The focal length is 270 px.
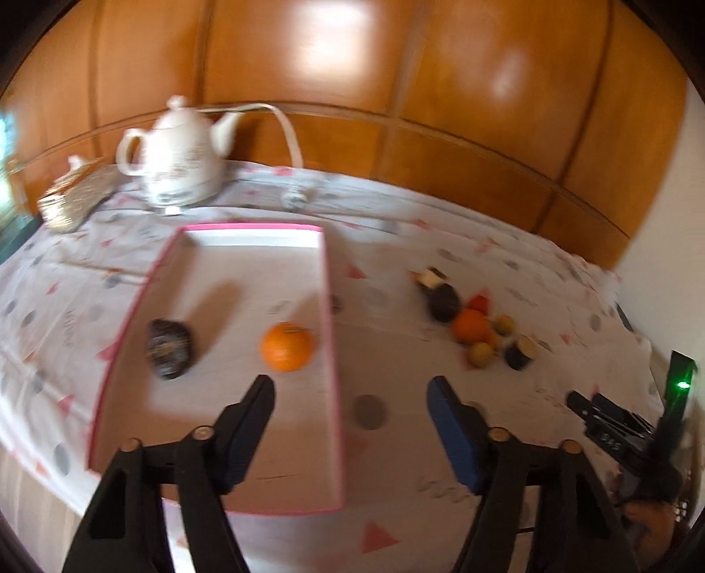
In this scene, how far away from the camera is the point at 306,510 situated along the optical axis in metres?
0.142

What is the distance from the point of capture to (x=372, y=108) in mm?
377

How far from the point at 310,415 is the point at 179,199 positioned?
386 mm

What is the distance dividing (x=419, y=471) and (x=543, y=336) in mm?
278

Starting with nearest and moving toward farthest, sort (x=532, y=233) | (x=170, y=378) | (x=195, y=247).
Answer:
(x=170, y=378) < (x=195, y=247) < (x=532, y=233)

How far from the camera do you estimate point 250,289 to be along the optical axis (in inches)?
10.53

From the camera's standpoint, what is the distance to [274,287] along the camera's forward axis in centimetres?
27.6

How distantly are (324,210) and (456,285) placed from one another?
231 mm

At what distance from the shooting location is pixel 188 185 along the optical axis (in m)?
0.339

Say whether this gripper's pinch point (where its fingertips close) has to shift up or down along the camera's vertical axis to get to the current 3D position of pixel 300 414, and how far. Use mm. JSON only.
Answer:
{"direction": "down", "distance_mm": 46}

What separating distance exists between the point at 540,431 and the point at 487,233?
385 mm

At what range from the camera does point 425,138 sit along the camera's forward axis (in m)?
0.407

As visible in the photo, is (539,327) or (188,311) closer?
(188,311)

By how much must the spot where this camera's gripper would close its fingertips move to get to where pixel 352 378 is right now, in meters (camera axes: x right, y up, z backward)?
(0.002, -0.025, -0.093)

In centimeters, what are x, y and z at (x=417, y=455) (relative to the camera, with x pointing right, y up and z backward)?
(5.3, -11.6, -18.4)

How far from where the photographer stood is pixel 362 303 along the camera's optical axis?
288mm

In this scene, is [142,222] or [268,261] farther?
[142,222]

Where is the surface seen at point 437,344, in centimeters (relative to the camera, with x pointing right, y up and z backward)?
(9.1, -3.9, -27.0)

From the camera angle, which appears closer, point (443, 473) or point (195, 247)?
point (443, 473)

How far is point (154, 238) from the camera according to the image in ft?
1.011

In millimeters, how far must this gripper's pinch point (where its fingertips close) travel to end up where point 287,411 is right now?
88

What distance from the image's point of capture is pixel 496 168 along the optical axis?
42.2cm

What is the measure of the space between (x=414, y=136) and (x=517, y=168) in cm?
22.2

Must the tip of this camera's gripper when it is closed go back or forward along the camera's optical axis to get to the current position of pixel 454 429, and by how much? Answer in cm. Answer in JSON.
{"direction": "back", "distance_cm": 5.2}

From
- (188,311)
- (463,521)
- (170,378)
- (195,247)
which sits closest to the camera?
(463,521)

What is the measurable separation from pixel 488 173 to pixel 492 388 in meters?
0.415

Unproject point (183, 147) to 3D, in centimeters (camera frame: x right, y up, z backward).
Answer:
(-24.9, 23.9, -29.7)
